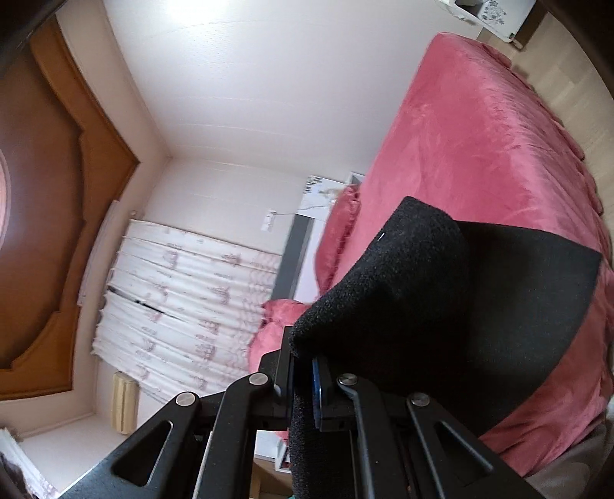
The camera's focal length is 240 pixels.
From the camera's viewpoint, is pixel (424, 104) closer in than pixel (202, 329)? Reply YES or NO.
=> YES.
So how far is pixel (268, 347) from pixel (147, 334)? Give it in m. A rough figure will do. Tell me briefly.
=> ~1.4 m
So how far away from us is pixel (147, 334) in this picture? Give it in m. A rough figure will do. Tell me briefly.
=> Looks like 2.0 m.
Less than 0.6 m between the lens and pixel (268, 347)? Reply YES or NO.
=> NO.
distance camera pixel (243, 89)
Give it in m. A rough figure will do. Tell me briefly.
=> The camera is 1.6 m from pixel (243, 89).
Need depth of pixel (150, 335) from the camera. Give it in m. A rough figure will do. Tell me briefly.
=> Roughly 2.0 m.
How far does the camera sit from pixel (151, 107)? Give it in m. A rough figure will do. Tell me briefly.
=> It's roughly 1.7 m from the lens.
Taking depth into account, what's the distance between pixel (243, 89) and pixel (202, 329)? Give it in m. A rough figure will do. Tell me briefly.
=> It comes to 2.2 m.
